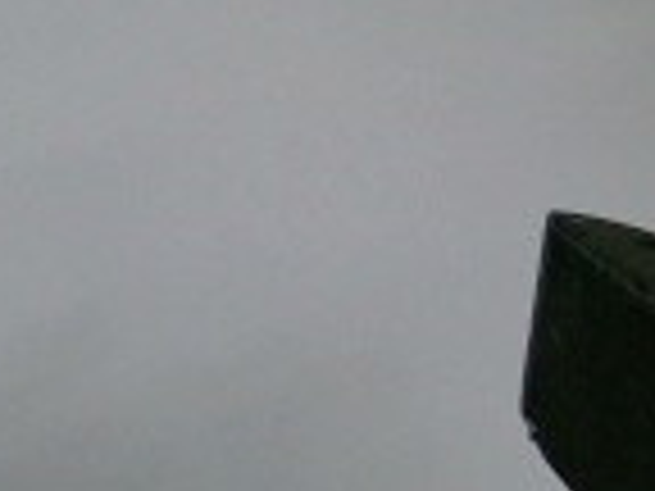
(1) dist the surface at (x=347, y=2) to the surface at (x=475, y=61)?
[A] 5.6cm
[B] 3.5cm
Solution: B
(2) At what distance from the camera does the surface at (x=29, y=325) appear?
[A] 48.4cm
[B] 81.8cm
[C] 28.6cm
[D] 16.9cm
Solution: D
(3) So how much further back is the surface at (x=347, y=2) than the surface at (x=202, y=88), then?
[A] 7.3cm
[B] 3.5cm
Solution: B
